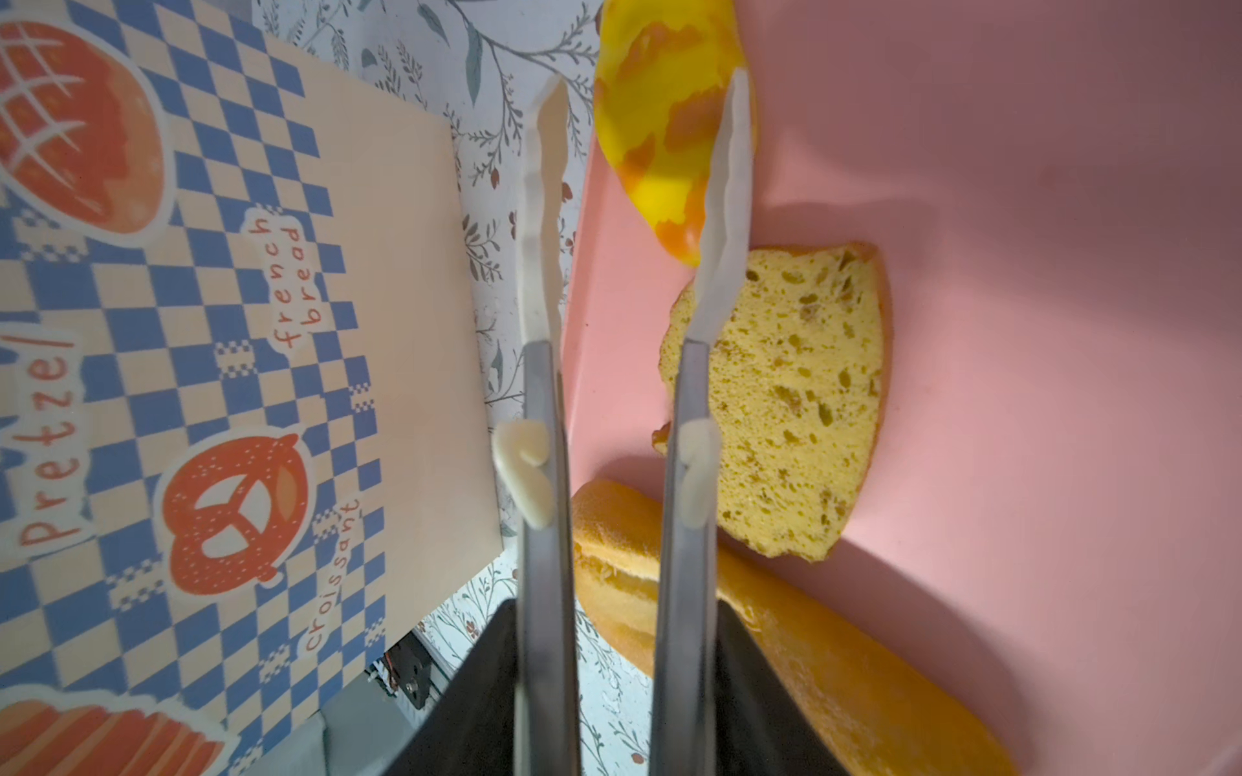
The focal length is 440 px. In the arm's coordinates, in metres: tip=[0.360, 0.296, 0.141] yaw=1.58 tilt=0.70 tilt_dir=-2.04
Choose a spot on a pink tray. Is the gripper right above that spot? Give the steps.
Pink tray: at (1019, 141)
Spot straight below the gripper: (612, 625)
Error right in the picture ~ 0.066 m
Error up in the picture ~ 0.108 m
Picture right, in the arm's axes = (cos(yaw), sin(yaw)) = (cos(1.58), sin(1.58)) = (-0.009, 1.000)
Picture up, in the arm's axes = (-sin(yaw), cos(yaw)) = (-1.000, -0.009)
Move = error right * picture right + error up * picture up = 0.066 * (-0.009, 1.000) + 0.108 * (-1.000, -0.009) = (-0.109, 0.065) m
New position = tip + move = (0.360, 0.296) + (-0.109, 0.065) = (0.251, 0.361) m
Distance to move = sqrt((-0.109)**2 + 0.065**2) = 0.127 m
Lined up (within 0.02 m)? 0.127 >= 0.02, so no
